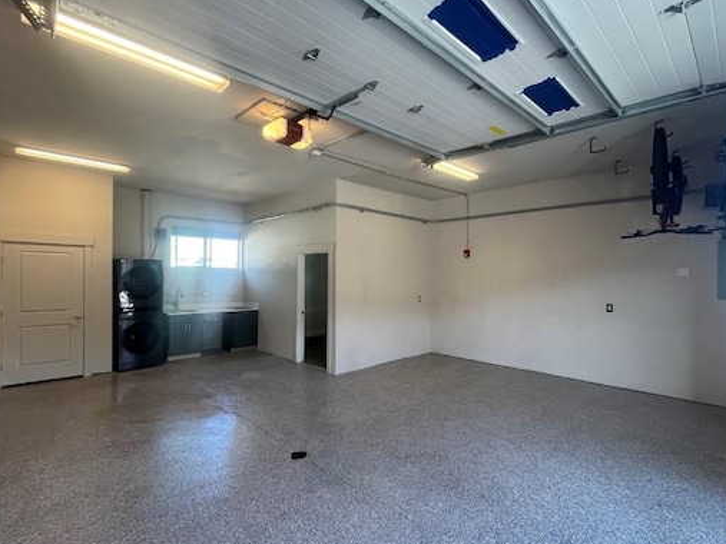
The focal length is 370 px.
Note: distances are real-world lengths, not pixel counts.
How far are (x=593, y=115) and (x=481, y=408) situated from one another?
325cm

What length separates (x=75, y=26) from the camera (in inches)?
91.2

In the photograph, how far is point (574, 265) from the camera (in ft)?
17.8

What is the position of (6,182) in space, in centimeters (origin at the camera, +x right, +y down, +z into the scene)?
(-467, -116, 506)

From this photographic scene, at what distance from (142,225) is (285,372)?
12.5 feet

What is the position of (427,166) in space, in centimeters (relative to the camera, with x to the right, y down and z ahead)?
(88, -141, 499)

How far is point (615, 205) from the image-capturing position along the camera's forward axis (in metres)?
5.06

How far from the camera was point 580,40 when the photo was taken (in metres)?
2.29

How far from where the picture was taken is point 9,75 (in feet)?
9.91

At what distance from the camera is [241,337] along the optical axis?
7404 millimetres

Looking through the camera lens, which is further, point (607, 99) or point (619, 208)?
point (619, 208)

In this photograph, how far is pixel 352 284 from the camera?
5.97m

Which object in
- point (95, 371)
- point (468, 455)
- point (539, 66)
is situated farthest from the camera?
point (95, 371)

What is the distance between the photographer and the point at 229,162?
5.09m

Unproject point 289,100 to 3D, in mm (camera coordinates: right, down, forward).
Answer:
(-628, -1489, 3289)

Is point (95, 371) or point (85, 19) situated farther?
point (95, 371)

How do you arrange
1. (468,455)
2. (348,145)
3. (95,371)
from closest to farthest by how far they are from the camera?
(468,455) → (348,145) → (95,371)

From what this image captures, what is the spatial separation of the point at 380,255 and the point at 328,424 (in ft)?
11.0

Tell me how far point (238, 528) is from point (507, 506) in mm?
1713

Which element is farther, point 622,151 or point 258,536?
point 622,151

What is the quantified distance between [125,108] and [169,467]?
125 inches

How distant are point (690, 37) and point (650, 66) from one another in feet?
1.04

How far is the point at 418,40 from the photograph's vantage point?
7.48ft
